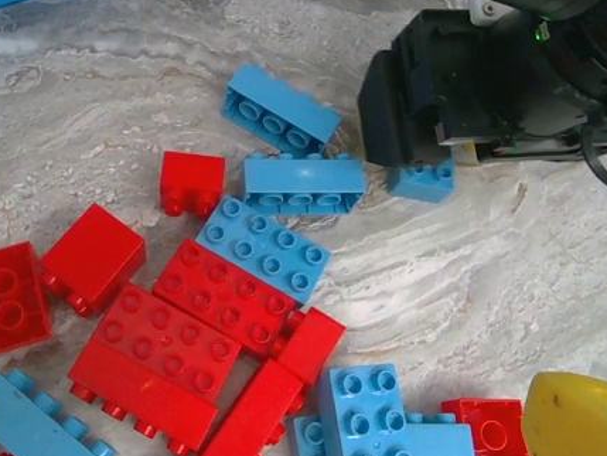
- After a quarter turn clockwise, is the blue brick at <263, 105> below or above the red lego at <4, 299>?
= below
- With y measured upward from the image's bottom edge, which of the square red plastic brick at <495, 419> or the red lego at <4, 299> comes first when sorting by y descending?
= the red lego
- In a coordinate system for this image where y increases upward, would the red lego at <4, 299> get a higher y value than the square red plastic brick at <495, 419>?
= yes
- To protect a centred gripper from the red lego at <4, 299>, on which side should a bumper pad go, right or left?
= left
